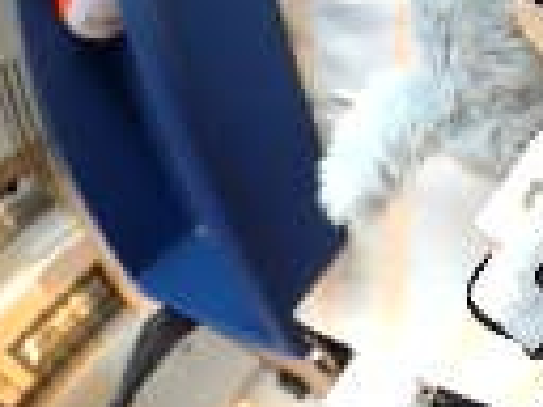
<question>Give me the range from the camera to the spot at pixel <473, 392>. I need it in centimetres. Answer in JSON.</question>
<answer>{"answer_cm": 21.9}</answer>
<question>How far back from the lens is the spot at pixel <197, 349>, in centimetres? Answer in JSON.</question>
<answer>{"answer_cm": 371.6}</answer>
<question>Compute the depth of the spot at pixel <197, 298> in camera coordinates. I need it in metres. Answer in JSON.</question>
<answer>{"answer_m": 0.251}</answer>
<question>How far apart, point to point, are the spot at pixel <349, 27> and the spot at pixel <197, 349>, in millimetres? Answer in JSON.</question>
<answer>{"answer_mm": 4103}</answer>
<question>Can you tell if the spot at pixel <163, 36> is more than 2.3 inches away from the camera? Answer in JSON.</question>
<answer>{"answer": true}</answer>
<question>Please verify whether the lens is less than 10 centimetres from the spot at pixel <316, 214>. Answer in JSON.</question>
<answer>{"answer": false}</answer>
